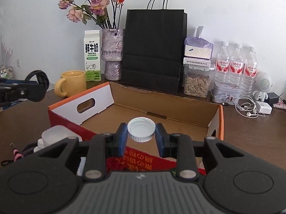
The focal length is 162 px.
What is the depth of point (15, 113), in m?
0.384
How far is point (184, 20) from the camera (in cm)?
54.5
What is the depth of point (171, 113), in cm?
42.3
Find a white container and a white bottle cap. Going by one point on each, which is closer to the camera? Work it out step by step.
White container: pixel (59, 135), depth ~ 20.3 cm
White bottle cap: pixel (141, 129), depth ~ 13.2 cm
Comparison: 13.2 < 20.3
Closer to the camera: white bottle cap
